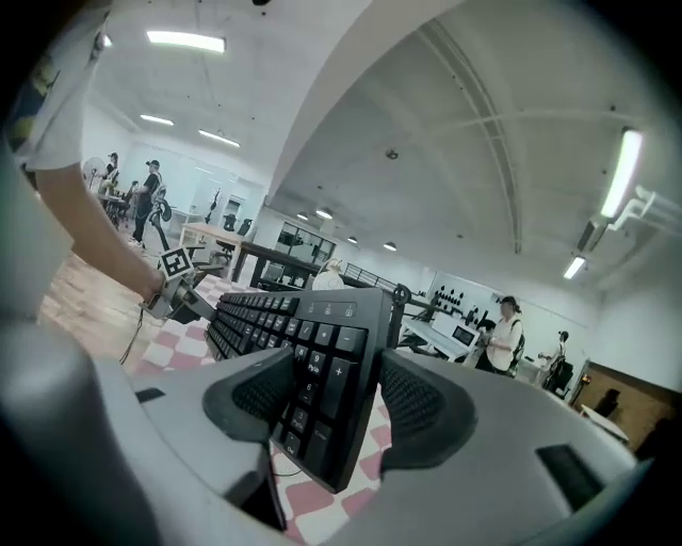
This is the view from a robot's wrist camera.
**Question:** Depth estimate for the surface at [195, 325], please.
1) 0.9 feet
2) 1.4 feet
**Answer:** 2) 1.4 feet

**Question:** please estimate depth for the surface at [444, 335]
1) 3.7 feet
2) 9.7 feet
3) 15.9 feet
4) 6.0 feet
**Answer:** 4) 6.0 feet

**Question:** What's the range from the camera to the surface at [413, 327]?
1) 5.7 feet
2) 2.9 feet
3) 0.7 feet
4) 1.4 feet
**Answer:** 1) 5.7 feet

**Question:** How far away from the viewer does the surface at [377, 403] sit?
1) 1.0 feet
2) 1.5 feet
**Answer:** 2) 1.5 feet

